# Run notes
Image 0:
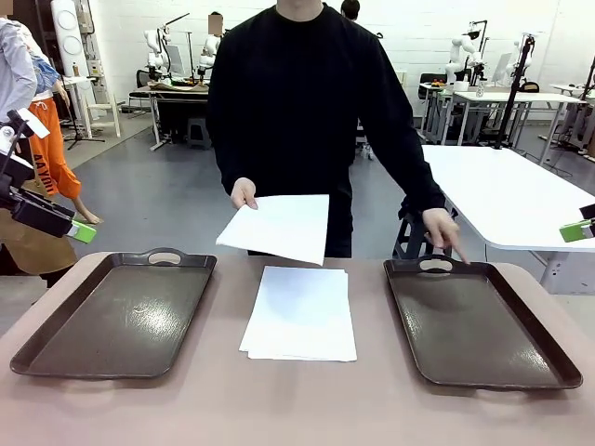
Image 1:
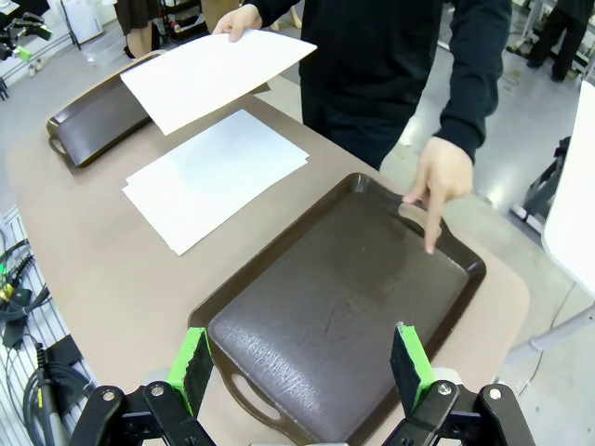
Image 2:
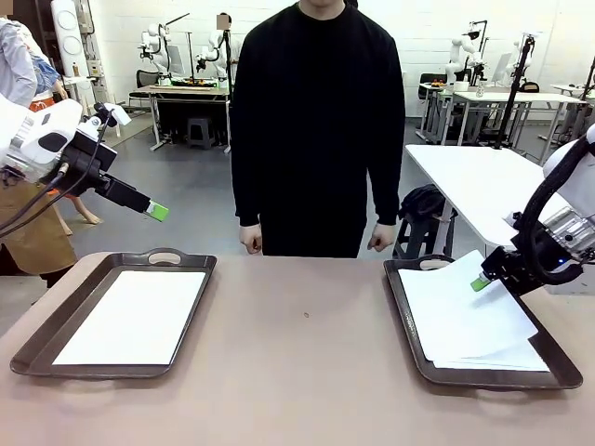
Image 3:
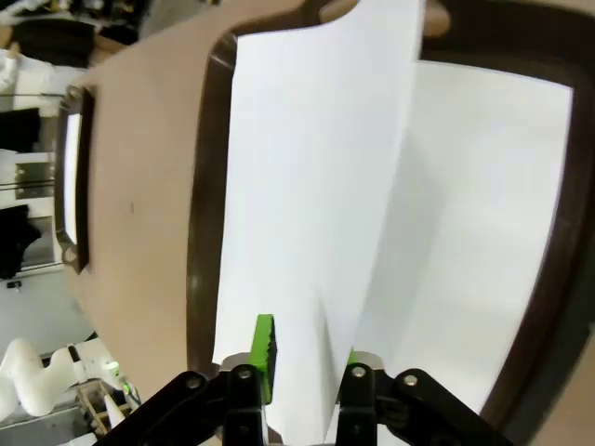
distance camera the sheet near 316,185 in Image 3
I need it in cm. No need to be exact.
about 20 cm
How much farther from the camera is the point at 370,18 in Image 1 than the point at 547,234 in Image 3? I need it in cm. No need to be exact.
41 cm
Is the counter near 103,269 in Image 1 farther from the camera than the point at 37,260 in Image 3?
nope
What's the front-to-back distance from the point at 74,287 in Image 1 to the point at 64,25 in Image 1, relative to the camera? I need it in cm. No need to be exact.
about 227 cm
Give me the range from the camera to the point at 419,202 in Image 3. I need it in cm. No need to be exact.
about 17 cm
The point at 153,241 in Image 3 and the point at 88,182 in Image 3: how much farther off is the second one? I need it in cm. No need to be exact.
about 18 cm
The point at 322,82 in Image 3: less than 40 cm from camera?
yep
